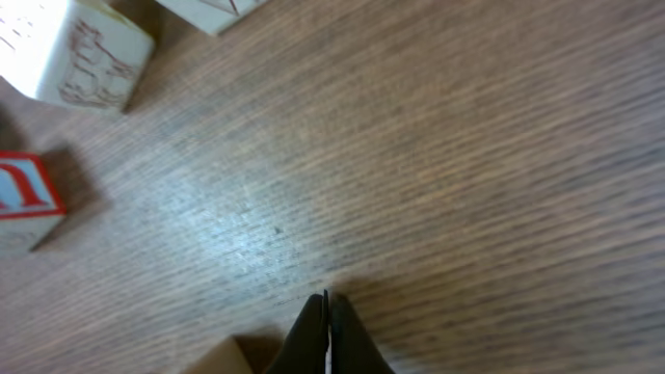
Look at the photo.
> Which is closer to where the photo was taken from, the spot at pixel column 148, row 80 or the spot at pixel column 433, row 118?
spot at pixel column 433, row 118
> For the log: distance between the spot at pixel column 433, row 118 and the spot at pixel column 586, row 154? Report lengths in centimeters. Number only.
3.6
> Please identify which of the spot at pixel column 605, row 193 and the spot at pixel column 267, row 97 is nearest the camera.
spot at pixel column 605, row 193
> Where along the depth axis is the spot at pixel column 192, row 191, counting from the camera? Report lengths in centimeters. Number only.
11.3
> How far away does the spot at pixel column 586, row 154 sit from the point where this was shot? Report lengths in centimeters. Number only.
7.9
